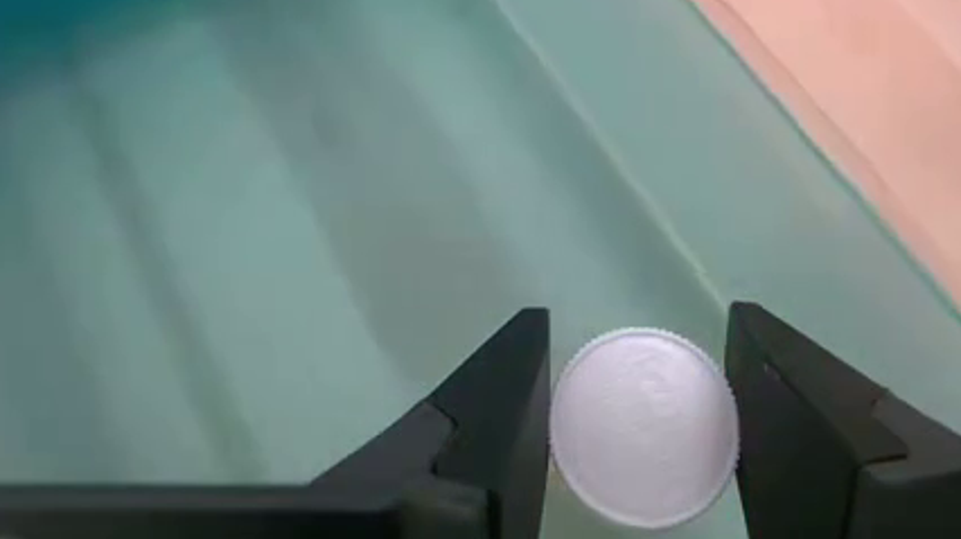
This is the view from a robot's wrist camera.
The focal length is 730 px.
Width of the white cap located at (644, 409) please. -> 23 mm.
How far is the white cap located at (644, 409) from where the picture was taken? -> 91 mm.
